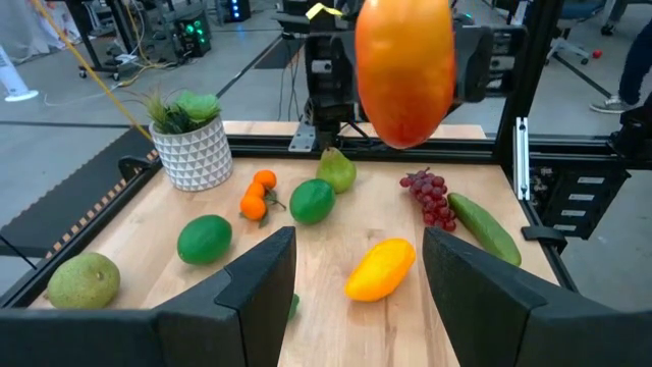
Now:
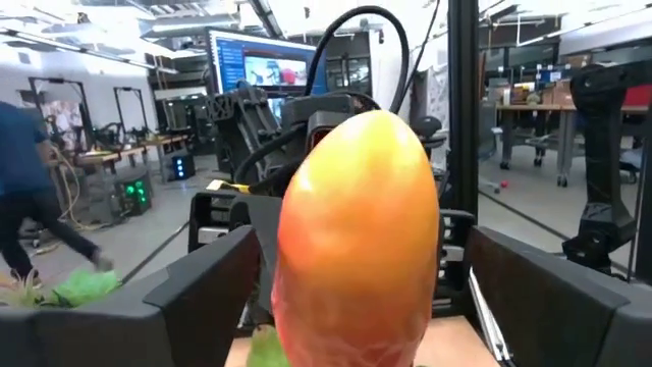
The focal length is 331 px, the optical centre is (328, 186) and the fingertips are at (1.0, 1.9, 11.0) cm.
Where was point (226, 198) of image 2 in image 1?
[327, 37]
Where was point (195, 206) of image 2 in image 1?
[307, 44]
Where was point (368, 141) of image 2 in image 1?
out of view
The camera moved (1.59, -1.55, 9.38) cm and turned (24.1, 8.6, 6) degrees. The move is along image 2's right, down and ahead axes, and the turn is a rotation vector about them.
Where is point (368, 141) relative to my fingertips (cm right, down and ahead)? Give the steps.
Match in image 1: out of view, so can't triangulate
Depth by eye ≈ 9.7 cm
Right of the camera = (x - centre x) * depth / focal length = (368 - 328) * 9.7 / 331 = 1.2 cm
Down from the camera = (y - centre y) * depth / focal length = (141 - 186) * 9.7 / 331 = -1.3 cm
From the fingertips = (right, down, depth) - fingertips = (1.2, -1.3, 9.7) - (1.0, 1.9, 11.0) = (0.2, -3.2, -1.3) cm
Would closing now pinch that exact spot? no
